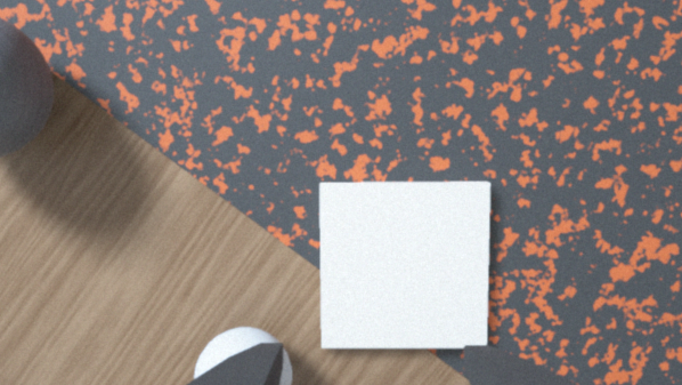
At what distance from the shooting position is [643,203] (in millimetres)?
238

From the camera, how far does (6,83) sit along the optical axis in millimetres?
191

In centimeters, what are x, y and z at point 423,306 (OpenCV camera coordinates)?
(3.6, 4.9, 23.7)

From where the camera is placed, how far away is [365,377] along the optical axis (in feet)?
0.81

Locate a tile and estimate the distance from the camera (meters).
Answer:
(404,264), 0.235 meters

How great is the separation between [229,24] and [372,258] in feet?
0.38

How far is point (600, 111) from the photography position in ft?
0.77

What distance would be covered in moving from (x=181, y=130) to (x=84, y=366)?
4.57 inches

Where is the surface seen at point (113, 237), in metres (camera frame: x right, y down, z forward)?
(-0.101, 0.020, 0.241)

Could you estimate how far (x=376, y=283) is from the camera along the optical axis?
9.28 inches

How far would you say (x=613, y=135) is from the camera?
235 mm

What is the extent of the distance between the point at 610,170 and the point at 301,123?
0.13 metres

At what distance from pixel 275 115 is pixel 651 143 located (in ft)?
0.53

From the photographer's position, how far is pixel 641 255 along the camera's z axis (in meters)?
0.24

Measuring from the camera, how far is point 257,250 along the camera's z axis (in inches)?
9.48
